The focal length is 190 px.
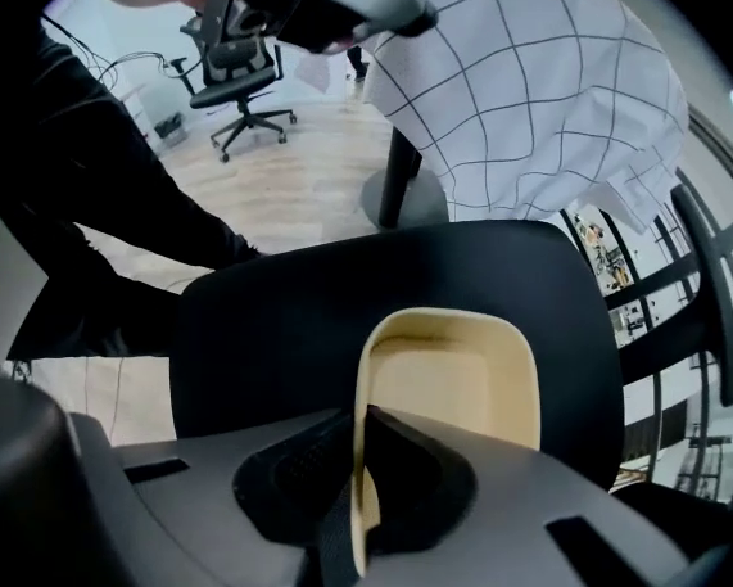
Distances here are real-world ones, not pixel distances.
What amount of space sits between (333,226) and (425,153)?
56.8 cm

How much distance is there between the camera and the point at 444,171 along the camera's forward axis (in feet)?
0.822

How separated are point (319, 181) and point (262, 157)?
49.1 centimetres

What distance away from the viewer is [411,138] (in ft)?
0.666

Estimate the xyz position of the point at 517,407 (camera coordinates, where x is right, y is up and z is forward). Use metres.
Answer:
(0.109, -0.079, 0.103)

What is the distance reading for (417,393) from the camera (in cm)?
12.1

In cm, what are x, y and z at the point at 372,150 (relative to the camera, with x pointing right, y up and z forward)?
(3.9, 82.4, 98.9)

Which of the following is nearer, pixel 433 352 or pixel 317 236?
pixel 433 352

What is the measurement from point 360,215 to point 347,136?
742 millimetres

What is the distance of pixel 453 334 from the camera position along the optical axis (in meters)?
0.129

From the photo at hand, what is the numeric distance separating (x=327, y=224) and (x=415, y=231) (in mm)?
623

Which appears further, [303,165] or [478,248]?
[303,165]

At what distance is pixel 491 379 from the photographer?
12.1 cm

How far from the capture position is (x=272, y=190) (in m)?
0.826

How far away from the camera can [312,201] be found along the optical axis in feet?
2.620

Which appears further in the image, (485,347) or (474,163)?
(474,163)

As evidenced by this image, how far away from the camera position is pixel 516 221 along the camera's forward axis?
215 mm
